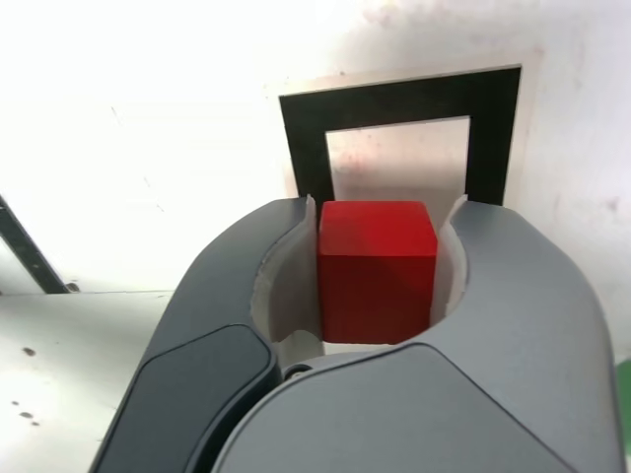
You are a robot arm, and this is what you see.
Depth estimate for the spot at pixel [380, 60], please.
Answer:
Measured from the camera, the spot at pixel [380, 60] is 15 centimeters away.
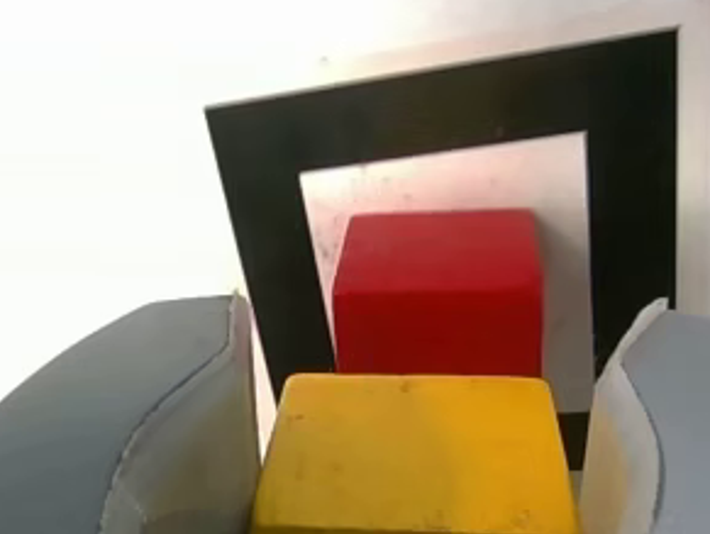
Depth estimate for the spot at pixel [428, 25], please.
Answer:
Measured from the camera, the spot at pixel [428, 25] is 20 centimeters away.
